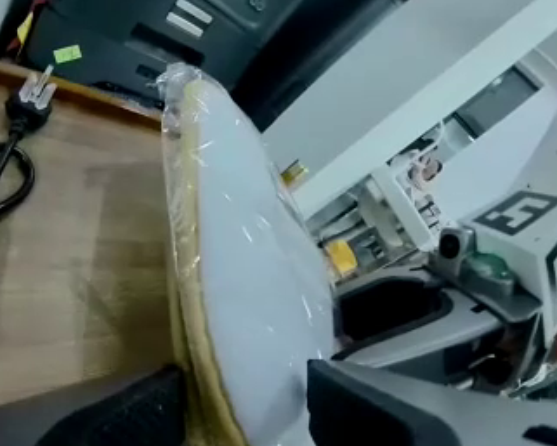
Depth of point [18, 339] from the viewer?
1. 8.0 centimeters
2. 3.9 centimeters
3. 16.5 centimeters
1
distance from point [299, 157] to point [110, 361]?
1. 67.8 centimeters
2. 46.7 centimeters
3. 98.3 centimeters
1
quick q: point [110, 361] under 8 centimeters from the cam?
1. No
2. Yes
1
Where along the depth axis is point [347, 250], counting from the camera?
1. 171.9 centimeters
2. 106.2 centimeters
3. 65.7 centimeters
1
